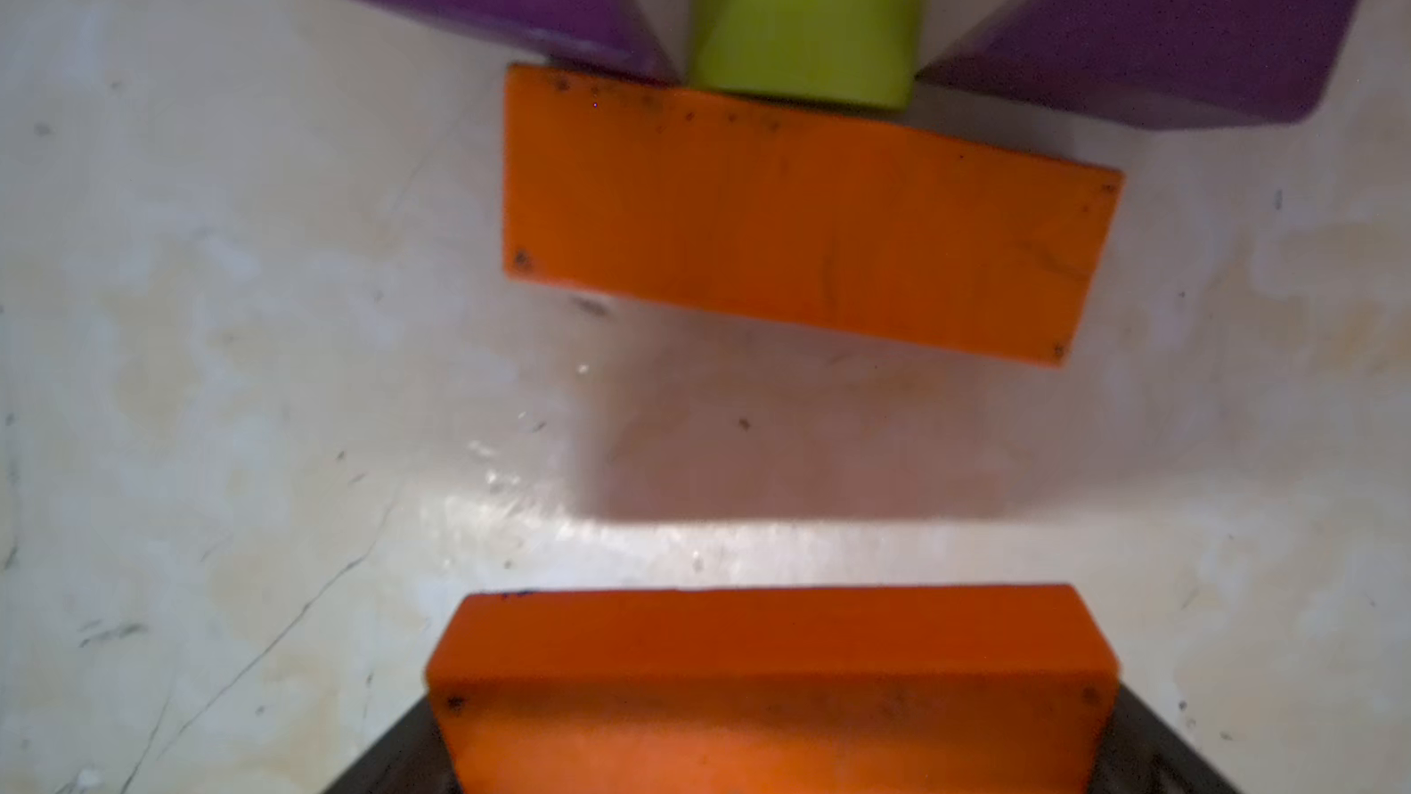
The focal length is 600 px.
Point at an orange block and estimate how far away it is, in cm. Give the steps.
Position in the image: (696, 200)
Opposite edges: (505, 168), (1096, 264)
Size in pixels = √((1096 − 505)² + (264 − 168)²) = 599 px
Real size ≈ 9.0 cm
Depth = focal length × real size / size in pixels = 600 × 9.0 / 599 = 9.0 cm
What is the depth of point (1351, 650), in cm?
13.1
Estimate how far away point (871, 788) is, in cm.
7.9
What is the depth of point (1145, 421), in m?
0.12
